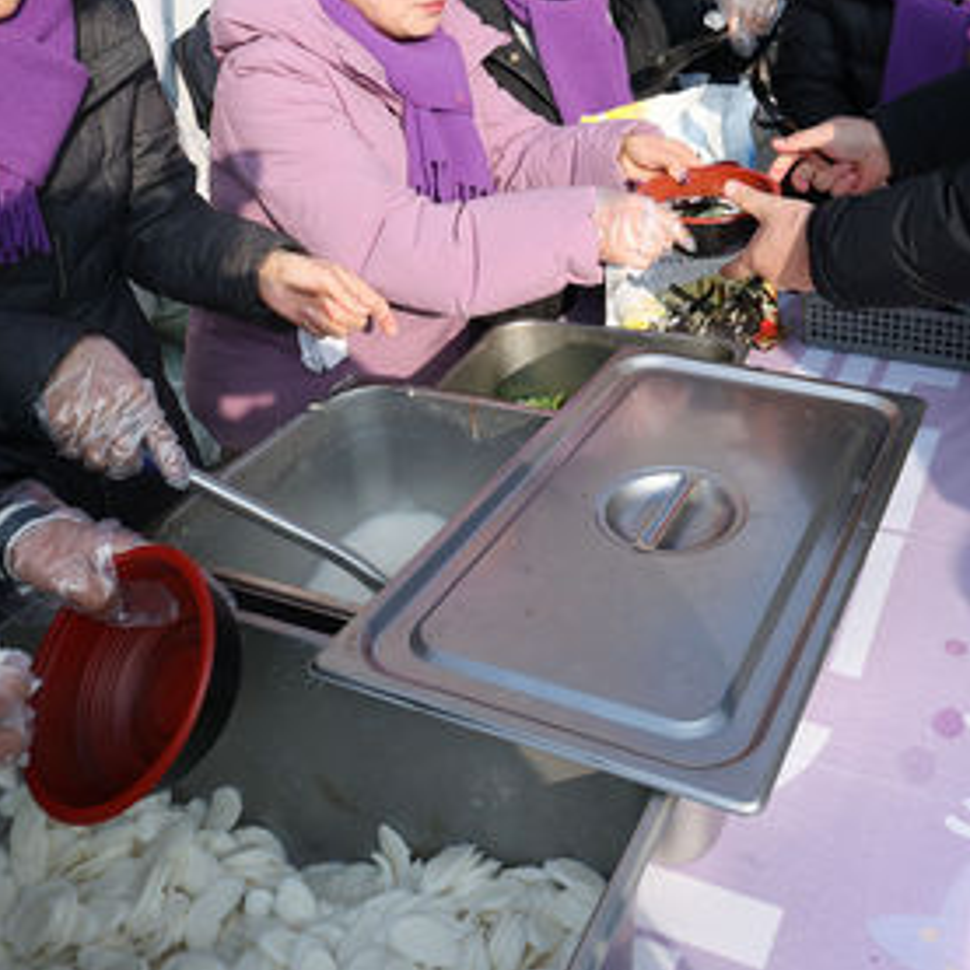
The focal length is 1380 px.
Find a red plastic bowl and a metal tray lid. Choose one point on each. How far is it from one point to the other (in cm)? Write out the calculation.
Red plastic bowl: pixel (131, 695), depth ≈ 93.9 cm
Metal tray lid: pixel (649, 579), depth ≈ 100.0 cm
Gap in the image plane ≈ 36.8 cm
Depth gap = 100.0 − 93.9 = 6.1 cm
Total distance = √(gap in the image plane² + depth gap²) = √(36.8² + 6.1²) = 37.3 cm
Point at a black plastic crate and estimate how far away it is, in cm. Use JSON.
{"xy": [933, 330], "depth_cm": 152.8}
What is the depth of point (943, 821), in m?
0.93
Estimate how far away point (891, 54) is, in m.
2.06
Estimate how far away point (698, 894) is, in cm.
89.2
